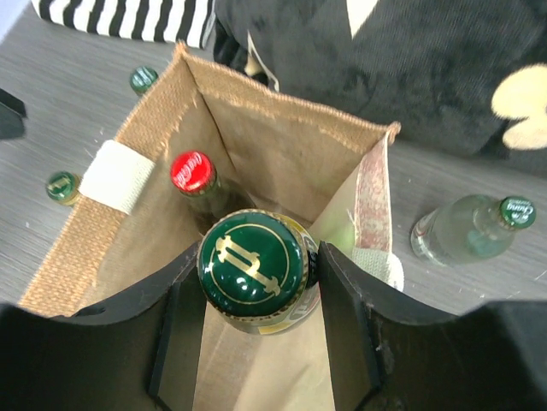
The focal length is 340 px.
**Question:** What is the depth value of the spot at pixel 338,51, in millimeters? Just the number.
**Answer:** 311

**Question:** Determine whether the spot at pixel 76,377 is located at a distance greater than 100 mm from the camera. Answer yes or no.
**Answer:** no

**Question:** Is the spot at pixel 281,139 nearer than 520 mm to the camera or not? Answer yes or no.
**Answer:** yes

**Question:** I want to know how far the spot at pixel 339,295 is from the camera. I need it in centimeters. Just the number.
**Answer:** 10.1

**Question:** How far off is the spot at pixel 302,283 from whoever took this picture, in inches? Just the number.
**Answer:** 4.7

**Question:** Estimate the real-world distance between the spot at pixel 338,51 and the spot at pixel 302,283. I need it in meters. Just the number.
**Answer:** 0.263

